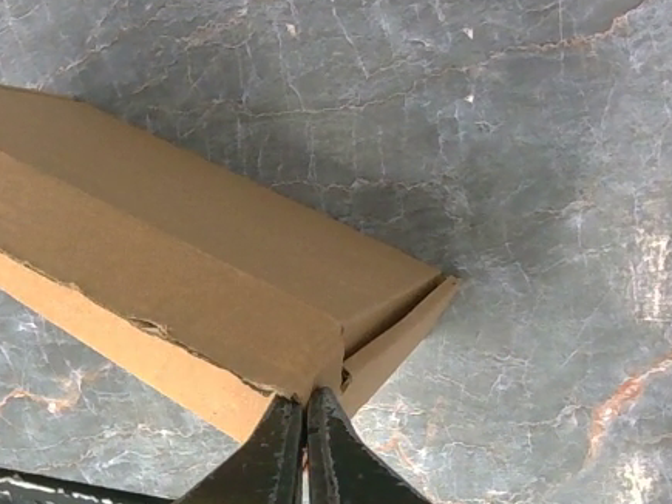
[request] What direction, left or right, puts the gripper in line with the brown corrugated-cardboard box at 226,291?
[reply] Left
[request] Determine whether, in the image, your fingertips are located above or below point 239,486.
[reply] Above
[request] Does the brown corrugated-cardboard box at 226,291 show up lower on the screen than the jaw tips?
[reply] No
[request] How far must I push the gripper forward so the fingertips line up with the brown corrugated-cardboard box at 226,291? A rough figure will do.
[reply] 3 cm
